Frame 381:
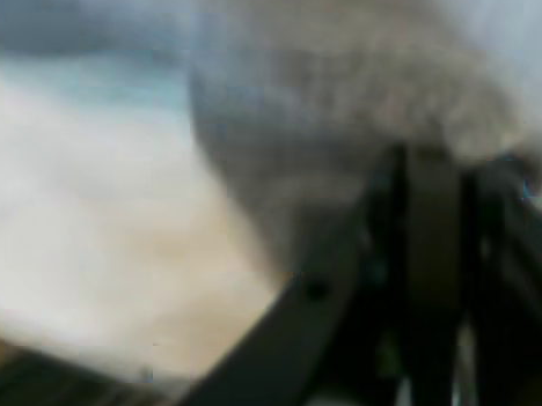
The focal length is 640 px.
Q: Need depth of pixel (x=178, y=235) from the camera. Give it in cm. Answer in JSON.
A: {"result_cm": 25.7}
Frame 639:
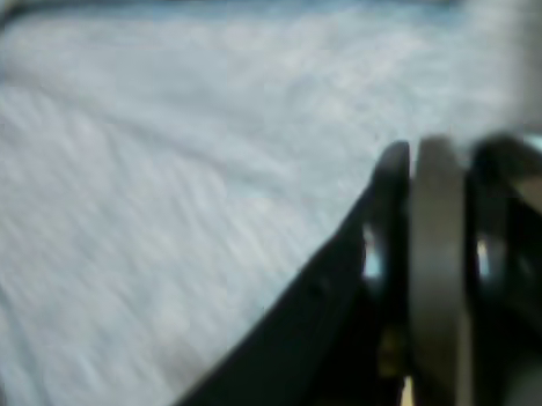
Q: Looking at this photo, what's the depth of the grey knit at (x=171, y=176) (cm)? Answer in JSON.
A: {"result_cm": 15.7}
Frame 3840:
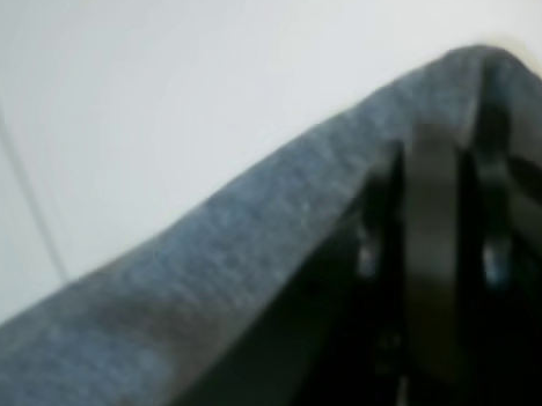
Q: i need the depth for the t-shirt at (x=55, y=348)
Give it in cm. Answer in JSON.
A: {"result_cm": 17.1}
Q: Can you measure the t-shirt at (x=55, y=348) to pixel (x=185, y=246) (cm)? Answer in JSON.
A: {"result_cm": 4.4}
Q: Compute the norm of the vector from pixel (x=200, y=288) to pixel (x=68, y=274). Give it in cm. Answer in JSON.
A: {"result_cm": 5.1}
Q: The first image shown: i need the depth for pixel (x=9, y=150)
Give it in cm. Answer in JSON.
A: {"result_cm": 26.5}
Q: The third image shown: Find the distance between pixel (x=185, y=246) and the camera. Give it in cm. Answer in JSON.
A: {"result_cm": 15.5}
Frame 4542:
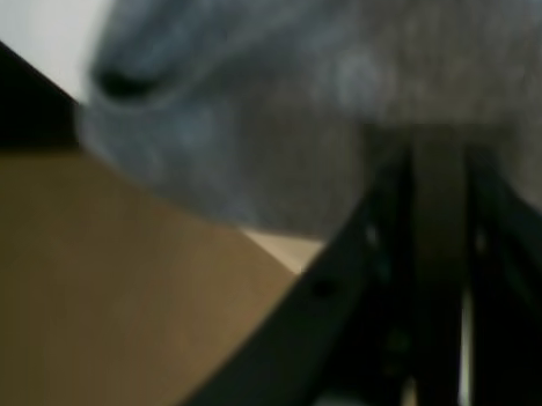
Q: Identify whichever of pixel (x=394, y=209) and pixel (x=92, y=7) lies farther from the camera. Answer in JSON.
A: {"result": "pixel (x=92, y=7)"}
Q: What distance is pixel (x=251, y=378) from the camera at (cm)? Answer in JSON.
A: {"result_cm": 7.2}
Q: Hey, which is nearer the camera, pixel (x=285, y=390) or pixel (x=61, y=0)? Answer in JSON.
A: {"result": "pixel (x=285, y=390)"}
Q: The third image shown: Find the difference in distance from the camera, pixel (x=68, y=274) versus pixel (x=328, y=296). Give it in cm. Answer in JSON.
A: {"result_cm": 10.4}
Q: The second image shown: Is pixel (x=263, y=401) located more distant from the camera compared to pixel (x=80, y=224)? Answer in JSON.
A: {"result": false}
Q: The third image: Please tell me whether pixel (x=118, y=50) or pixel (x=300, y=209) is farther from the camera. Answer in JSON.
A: {"result": "pixel (x=118, y=50)"}
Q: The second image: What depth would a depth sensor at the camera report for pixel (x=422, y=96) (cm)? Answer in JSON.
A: {"result_cm": 11.9}
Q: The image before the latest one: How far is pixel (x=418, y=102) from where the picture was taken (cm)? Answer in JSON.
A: {"result_cm": 13.4}
